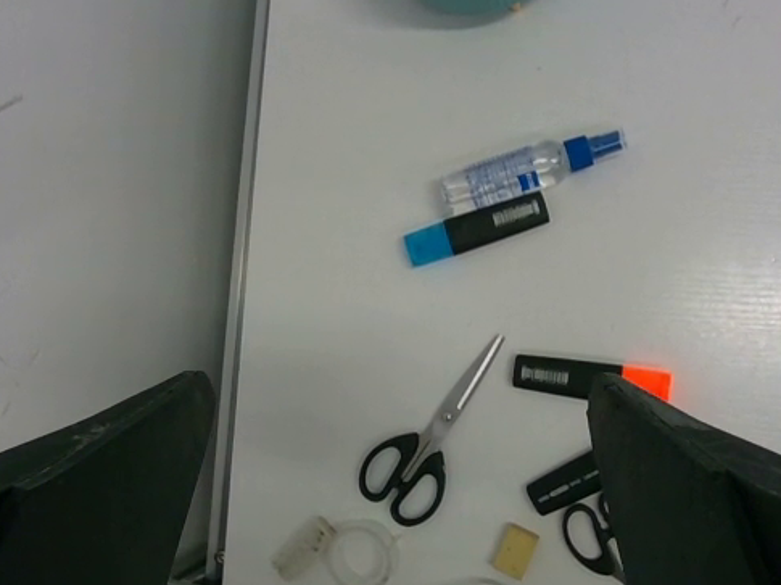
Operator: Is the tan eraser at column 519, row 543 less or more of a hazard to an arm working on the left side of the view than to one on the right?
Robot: Less.
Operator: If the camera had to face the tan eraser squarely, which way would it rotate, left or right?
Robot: Right.
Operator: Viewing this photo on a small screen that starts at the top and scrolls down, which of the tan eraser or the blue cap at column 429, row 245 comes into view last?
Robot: The tan eraser.
